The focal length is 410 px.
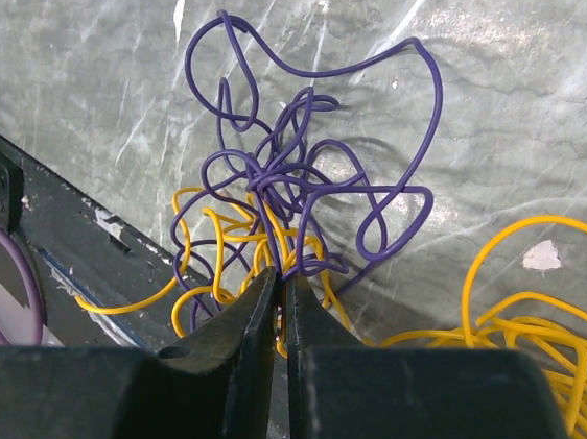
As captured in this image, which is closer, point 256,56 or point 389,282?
point 389,282

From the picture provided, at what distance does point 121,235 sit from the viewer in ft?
0.787

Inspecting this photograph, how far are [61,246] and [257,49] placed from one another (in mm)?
210

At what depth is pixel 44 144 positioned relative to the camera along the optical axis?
286mm

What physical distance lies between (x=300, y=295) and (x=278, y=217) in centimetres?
4.9

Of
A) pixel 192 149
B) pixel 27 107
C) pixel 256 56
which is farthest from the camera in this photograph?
pixel 27 107

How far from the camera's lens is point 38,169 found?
29.4 centimetres

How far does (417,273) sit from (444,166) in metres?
0.036

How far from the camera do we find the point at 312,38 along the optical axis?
0.489 feet

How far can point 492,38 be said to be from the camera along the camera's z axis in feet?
0.376

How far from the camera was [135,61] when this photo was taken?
0.699 ft

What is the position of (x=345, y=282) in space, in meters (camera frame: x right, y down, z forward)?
(0.019, 0.024, 0.154)

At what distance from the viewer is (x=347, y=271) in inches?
5.96

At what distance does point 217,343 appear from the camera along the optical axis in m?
0.080

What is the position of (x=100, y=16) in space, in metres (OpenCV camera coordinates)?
(-0.106, -0.112, 0.226)

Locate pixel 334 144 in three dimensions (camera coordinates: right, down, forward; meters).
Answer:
(0.015, -0.027, 0.148)

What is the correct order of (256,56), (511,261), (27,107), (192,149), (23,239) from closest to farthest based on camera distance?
(511,261), (256,56), (192,149), (27,107), (23,239)

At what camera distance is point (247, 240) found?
168 mm

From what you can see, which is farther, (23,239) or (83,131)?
(23,239)

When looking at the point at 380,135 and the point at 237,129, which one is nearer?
the point at 380,135

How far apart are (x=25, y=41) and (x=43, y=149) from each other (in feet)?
0.243

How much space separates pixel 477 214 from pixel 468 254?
0.013 meters

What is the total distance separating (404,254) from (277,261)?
44 millimetres
